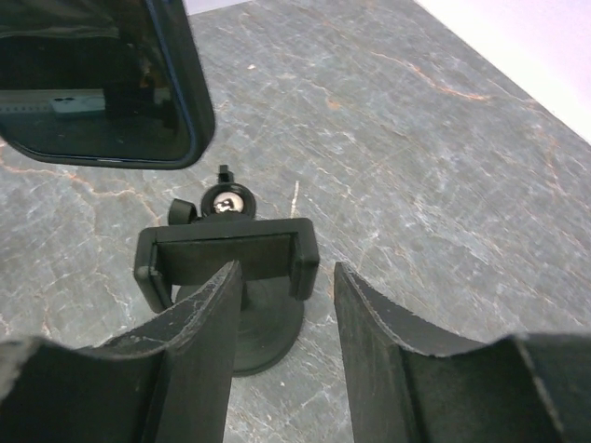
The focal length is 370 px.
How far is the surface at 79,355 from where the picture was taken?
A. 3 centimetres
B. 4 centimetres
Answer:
B
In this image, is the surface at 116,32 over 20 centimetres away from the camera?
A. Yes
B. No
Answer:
B
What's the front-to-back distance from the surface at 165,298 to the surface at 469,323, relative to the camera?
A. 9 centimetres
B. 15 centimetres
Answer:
B
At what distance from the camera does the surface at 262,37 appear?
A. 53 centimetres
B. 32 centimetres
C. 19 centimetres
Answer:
A
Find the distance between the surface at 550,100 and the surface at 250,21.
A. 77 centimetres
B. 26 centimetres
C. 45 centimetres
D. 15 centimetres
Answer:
C
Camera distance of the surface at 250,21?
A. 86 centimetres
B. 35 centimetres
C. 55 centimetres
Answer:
C
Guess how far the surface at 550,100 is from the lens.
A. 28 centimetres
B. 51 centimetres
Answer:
B
